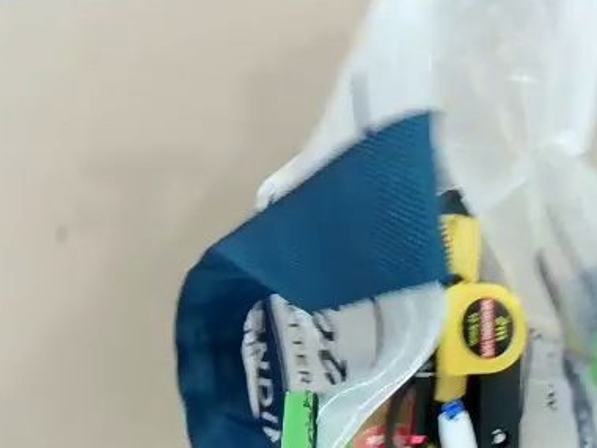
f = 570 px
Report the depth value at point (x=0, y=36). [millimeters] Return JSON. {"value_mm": 391}
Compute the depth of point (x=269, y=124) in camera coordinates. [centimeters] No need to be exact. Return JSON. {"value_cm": 42}
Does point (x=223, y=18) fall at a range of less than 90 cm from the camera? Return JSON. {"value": true}
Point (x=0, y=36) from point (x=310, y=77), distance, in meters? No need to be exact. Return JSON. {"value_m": 0.25}
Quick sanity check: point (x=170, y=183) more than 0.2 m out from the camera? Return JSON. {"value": true}
